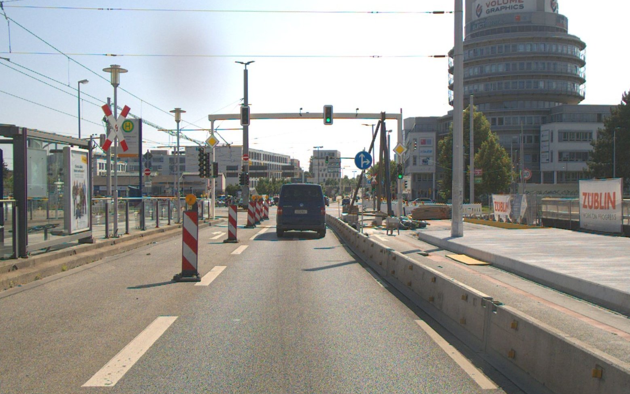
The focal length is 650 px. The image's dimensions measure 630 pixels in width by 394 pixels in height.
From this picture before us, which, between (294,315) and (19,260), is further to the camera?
(19,260)

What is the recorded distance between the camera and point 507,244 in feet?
59.5

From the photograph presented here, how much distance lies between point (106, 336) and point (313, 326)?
90.2 inches

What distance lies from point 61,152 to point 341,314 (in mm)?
9997

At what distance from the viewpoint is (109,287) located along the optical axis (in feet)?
35.0

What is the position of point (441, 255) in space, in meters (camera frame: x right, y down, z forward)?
(3.49, 1.53, 18.13)

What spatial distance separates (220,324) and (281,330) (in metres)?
0.86

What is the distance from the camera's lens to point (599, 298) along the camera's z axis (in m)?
10.4

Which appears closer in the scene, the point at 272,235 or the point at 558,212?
the point at 272,235

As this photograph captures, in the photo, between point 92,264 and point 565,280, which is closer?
point 565,280

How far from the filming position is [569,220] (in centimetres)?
2614

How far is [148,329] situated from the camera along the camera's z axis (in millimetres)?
7343

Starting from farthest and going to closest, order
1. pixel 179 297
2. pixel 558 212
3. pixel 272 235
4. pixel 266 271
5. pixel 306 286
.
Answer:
pixel 558 212 → pixel 272 235 → pixel 266 271 → pixel 306 286 → pixel 179 297

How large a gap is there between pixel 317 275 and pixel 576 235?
11.8 meters

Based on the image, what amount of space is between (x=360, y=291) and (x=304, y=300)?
1202mm

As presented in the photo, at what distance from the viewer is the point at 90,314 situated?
26.8 ft

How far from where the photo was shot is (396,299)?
9.68 m

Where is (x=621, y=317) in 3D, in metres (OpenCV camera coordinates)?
(4.15, 1.56, 8.94)

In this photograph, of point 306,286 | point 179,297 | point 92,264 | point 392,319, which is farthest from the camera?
point 92,264

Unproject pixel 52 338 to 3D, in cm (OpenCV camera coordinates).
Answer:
(-275, 141, 680)

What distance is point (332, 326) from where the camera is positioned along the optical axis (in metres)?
7.68

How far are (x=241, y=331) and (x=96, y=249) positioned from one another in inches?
360

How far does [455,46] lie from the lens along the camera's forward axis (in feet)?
72.6
